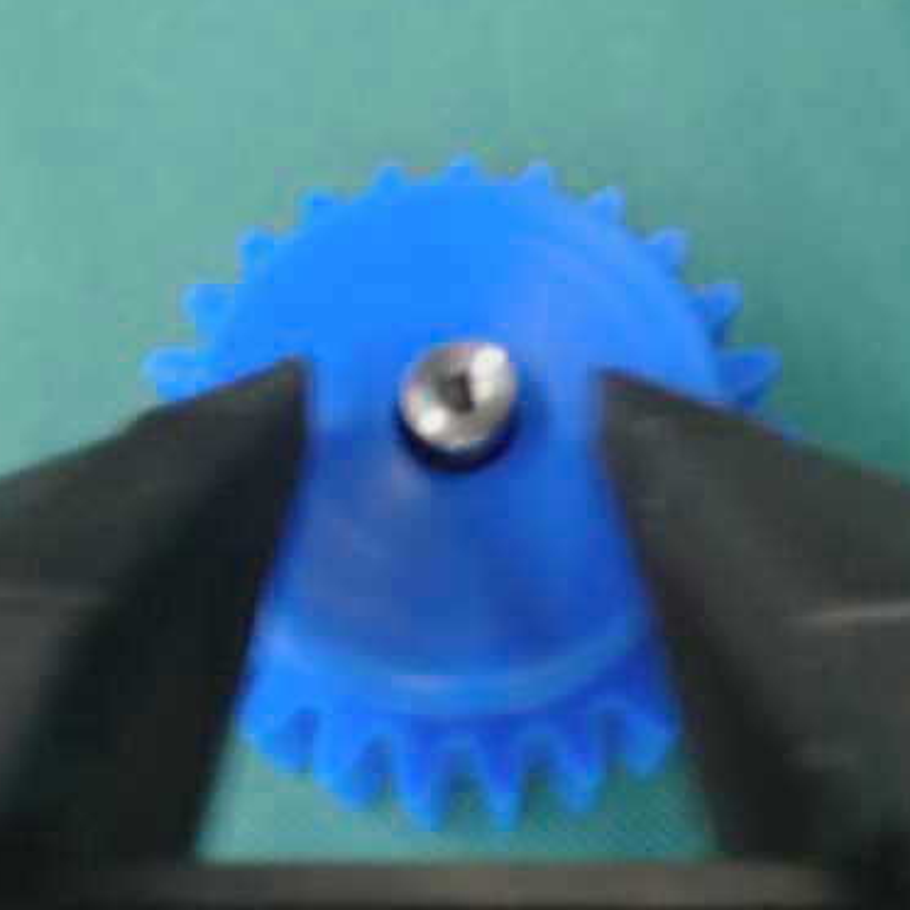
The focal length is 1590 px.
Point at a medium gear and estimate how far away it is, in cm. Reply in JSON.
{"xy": [451, 639], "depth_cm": 16.3}
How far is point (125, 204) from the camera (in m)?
0.232
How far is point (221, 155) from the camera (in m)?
0.235
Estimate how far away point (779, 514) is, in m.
0.114
